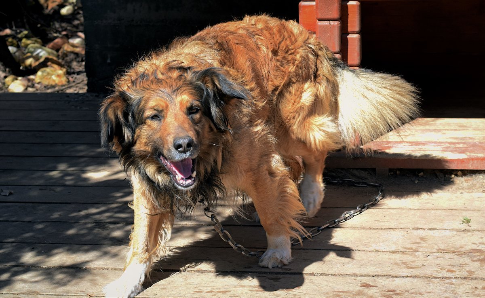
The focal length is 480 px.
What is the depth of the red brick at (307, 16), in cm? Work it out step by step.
Edges: (307, 1), (307, 30)
Real size ≈ 25.1 cm
Apparent size = 30 − 1 = 29 px
Depth = focal length × real size / apparent size = 480 × 25.1 / 29 = 415.4 cm
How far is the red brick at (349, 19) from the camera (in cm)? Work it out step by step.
Edges: (351, 1), (351, 33)
Real size ≈ 27.6 cm
Apparent size = 33 − 1 = 32 px
Depth = focal length × real size / apparent size = 480 × 27.6 / 32 = 414.0 cm
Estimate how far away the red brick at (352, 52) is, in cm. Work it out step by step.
Edges: (350, 33), (351, 66)
Real size ≈ 28.6 cm
Apparent size = √((351 − 350)² + (66 − 33)²) = 33 px
Depth = focal length × real size / apparent size = 480 × 28.6 / 33 = 416.0 cm
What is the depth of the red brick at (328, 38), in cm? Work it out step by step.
Edges: (335, 20), (335, 53)
Real size ≈ 27.1 cm
Apparent size = 53 − 20 = 33 px
Depth = focal length × real size / apparent size = 480 × 27.1 / 33 = 394.2 cm
